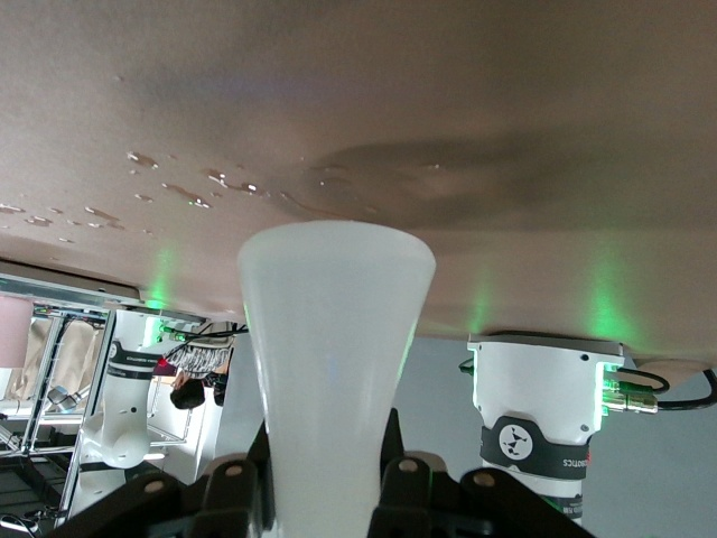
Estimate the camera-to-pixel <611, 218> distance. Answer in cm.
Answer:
Approx. 14.4 centimetres
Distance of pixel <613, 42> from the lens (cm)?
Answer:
Approx. 7.2 centimetres
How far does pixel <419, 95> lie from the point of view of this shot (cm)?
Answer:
Approx. 9.4 centimetres
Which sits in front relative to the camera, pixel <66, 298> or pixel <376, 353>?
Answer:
Pixel <376, 353>
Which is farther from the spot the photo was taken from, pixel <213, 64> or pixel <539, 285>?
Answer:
Pixel <539, 285>
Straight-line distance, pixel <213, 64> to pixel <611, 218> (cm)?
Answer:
Approx. 12.9 centimetres
